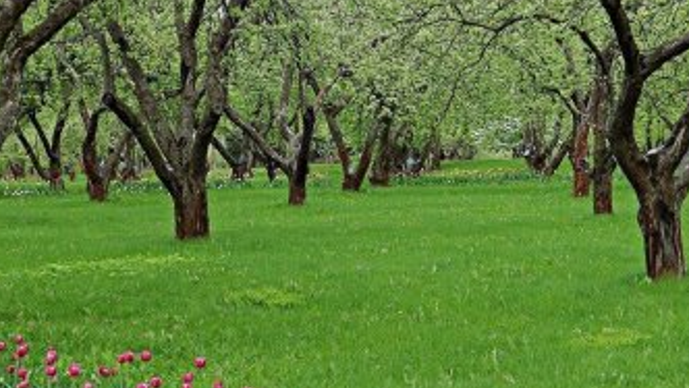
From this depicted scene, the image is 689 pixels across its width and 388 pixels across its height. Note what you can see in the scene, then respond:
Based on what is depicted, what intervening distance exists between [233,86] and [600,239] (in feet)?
67.3

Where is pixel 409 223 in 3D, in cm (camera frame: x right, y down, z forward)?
(141, 62, 2770)

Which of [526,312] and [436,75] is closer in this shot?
[526,312]

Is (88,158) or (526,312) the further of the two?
(88,158)

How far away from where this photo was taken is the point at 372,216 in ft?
99.1

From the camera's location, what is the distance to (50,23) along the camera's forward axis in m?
13.0

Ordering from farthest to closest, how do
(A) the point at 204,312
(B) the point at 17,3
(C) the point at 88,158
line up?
(C) the point at 88,158 > (A) the point at 204,312 > (B) the point at 17,3

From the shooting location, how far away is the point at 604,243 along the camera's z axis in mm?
21568

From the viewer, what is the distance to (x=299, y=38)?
22.9 meters

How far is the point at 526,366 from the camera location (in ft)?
35.8

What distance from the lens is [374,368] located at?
10954mm

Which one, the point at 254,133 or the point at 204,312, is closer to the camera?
the point at 204,312

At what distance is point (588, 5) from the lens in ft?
55.1

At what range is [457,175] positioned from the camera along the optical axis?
55489mm

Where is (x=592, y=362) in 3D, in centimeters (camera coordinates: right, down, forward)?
(211, 143, 1092)

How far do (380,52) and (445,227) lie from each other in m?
5.08

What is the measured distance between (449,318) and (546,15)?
513cm

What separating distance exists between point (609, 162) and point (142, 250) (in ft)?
37.3

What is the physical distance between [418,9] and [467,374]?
8.66 m

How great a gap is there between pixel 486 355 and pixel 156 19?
1787 cm

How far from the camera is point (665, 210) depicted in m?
16.1

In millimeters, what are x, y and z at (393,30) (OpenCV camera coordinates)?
(730, -2443, 19183)

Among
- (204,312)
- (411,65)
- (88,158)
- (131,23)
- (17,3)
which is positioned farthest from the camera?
(88,158)
